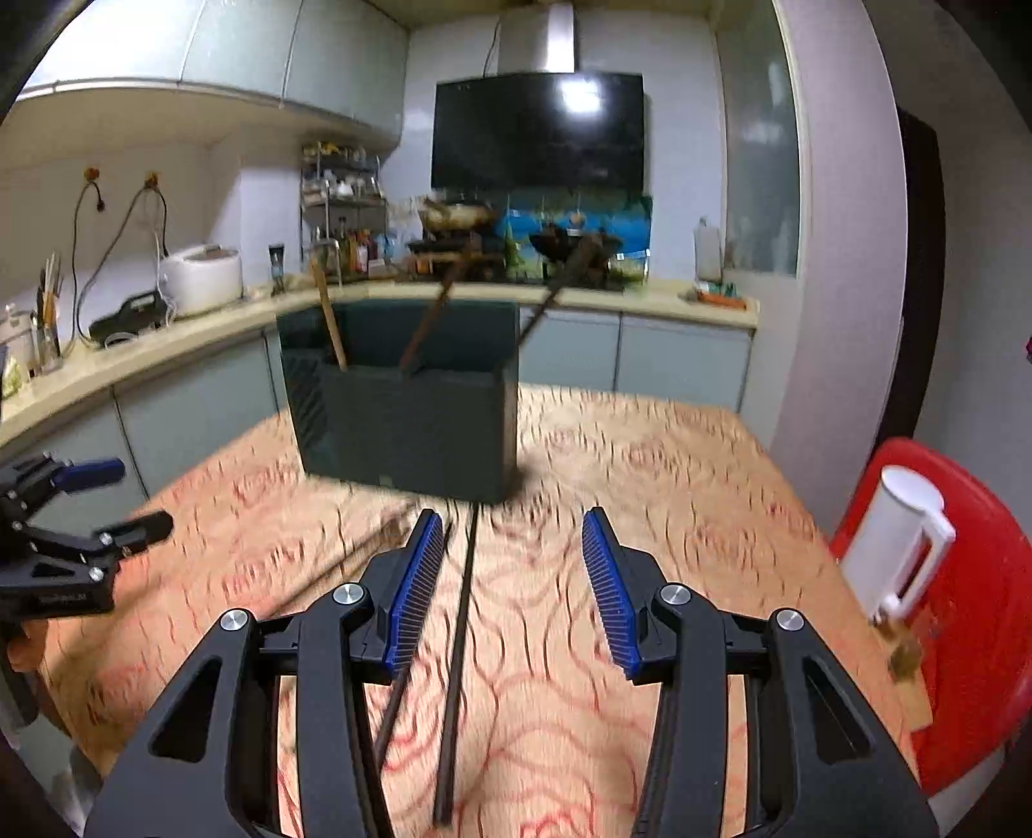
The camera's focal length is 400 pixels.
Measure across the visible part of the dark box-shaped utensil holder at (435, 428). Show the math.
True size ≈ 16.3 cm
Edge pixels: (395, 488), (398, 300)
Size in pixels = √((398 − 395)² + (488 − 300)²) = 188 px
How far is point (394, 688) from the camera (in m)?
0.17
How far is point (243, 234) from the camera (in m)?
0.99
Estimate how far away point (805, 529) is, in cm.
28.4
